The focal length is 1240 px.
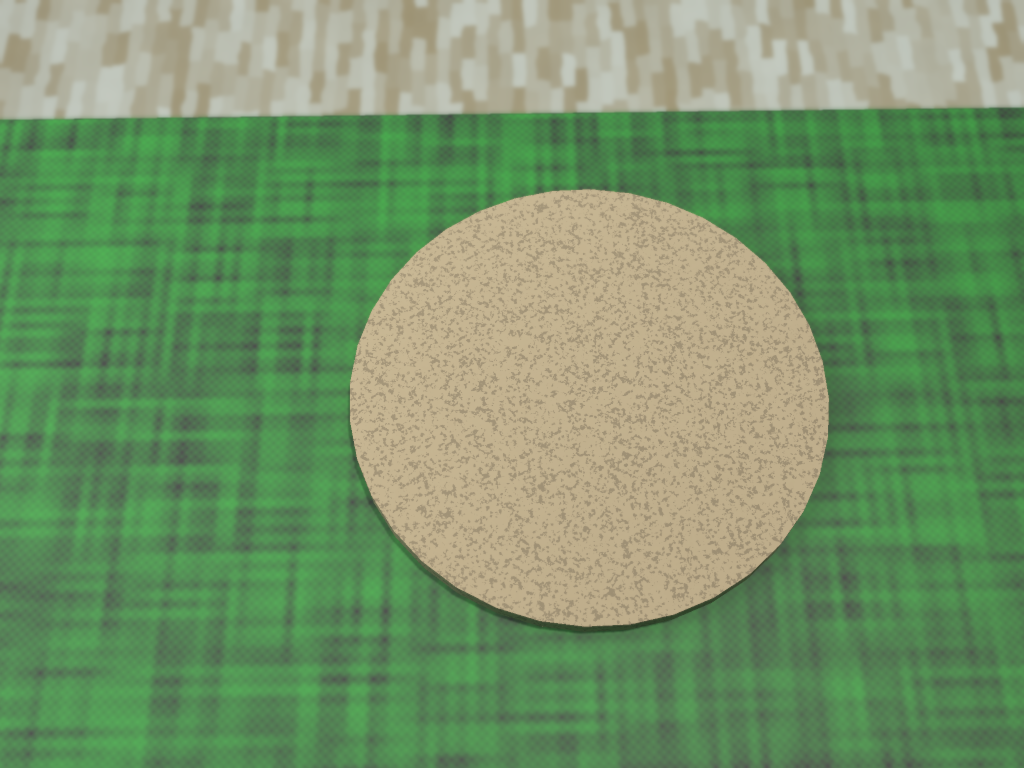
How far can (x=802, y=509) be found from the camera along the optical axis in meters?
0.23

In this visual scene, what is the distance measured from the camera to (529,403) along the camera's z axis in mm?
244

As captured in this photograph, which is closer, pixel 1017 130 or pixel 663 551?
pixel 663 551

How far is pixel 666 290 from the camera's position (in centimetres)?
25.5

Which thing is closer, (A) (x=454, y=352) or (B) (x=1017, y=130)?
(A) (x=454, y=352)

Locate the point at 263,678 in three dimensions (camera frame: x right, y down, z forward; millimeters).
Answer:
(-45, 54, 226)

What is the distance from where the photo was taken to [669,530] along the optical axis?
0.23m

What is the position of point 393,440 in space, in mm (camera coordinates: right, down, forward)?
(-23, 11, 241)

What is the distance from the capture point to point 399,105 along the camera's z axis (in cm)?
118.1

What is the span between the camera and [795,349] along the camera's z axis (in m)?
0.25

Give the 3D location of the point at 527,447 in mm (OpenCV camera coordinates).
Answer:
(3, 12, 240)

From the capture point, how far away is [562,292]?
0.26 m

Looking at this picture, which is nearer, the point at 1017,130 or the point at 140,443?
the point at 140,443

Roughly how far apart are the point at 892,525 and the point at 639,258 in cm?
7.4

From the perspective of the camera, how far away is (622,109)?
1.18 m

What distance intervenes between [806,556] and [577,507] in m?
0.04

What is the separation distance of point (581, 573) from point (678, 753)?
0.04 meters

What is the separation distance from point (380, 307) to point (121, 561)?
0.232ft

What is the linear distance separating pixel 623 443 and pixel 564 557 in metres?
0.03

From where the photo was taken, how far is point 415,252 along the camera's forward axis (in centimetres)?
26.4
